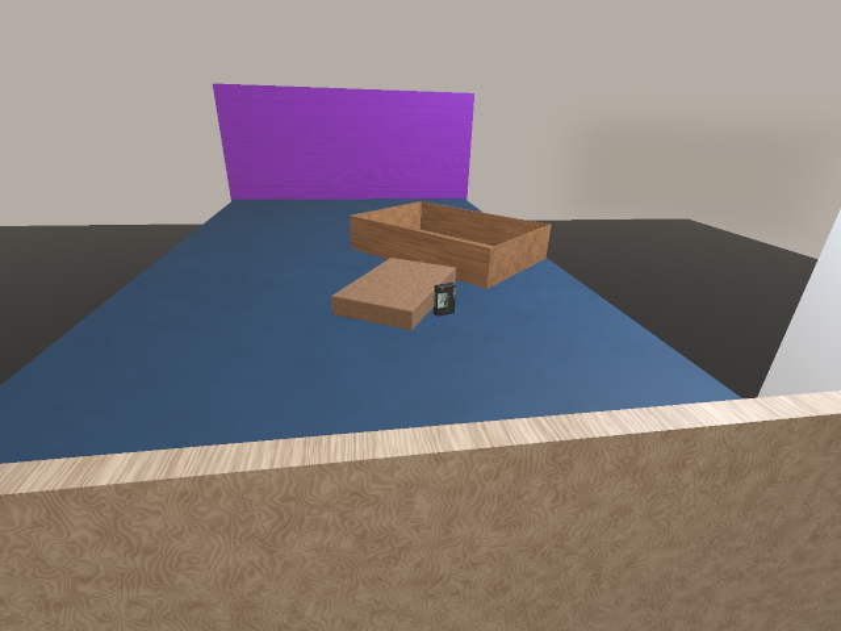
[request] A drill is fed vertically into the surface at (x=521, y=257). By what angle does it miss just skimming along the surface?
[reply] approximately 0 deg
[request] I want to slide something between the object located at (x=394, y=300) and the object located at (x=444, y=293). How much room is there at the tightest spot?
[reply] approximately 0.009 m
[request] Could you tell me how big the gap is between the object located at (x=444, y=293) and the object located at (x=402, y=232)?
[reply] approximately 0.127 m
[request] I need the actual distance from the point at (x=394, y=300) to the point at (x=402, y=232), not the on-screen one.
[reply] approximately 0.278 m
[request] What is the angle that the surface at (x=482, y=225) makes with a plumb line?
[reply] approximately 0 deg
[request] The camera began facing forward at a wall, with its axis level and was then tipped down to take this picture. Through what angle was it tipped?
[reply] approximately 25 deg
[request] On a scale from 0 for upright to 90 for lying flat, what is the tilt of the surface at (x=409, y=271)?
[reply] approximately 90 deg
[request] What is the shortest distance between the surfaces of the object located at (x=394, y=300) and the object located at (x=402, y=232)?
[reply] approximately 0.018 m
